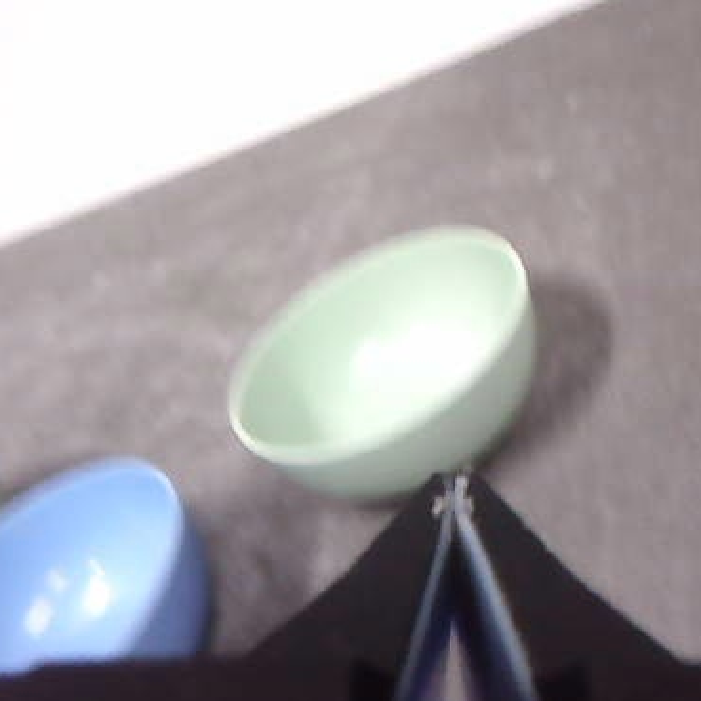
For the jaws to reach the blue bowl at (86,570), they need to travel 161 millimeters left, 164 millimeters down and 200 millimeters forward.
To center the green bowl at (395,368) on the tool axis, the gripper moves 28 millimeters left and 95 millimeters down.
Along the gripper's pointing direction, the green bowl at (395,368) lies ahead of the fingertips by 263 millimeters.
